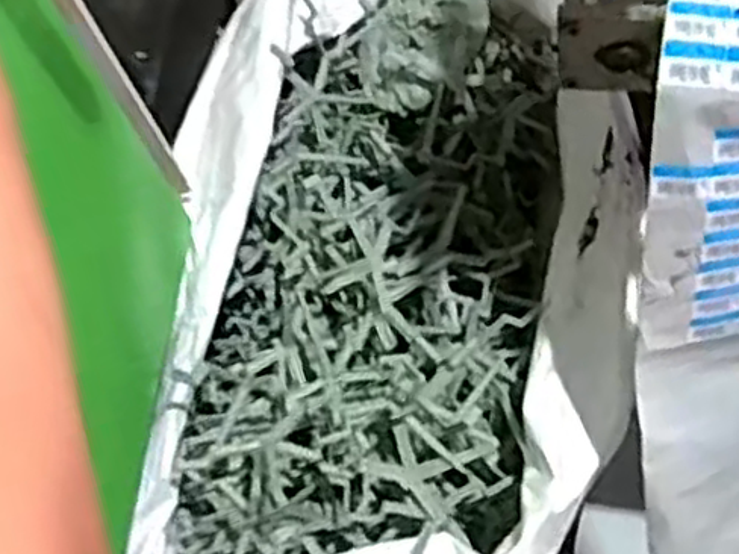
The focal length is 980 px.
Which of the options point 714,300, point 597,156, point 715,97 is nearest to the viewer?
point 715,97

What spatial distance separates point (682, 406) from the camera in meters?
0.711

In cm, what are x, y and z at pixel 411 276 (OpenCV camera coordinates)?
(3.8, -0.1, 86.9)

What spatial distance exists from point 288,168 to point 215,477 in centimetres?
28.0

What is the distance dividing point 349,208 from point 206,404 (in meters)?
0.240

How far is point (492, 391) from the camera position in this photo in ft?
2.852

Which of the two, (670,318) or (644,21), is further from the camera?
(670,318)

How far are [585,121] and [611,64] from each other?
285mm

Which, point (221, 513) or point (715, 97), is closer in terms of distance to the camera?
point (715, 97)

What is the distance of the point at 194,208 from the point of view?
36.47 inches

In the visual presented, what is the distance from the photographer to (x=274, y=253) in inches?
38.78

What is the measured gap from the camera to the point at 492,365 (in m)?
0.865

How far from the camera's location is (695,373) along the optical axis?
69.8cm

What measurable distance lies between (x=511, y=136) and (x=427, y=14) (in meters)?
0.159

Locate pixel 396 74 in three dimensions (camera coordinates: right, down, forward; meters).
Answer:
(0.027, -0.207, 0.990)

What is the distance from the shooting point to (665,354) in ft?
2.248

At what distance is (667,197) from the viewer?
0.592 m

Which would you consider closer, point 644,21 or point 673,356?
point 644,21

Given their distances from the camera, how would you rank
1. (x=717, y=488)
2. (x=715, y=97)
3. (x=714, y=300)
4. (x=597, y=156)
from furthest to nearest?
(x=597, y=156) > (x=717, y=488) > (x=714, y=300) > (x=715, y=97)

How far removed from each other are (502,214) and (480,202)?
0.038m

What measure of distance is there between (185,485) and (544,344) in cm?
33.0

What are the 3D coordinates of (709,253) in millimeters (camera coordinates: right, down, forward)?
(222, -14, 617)

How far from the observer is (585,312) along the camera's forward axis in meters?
0.830
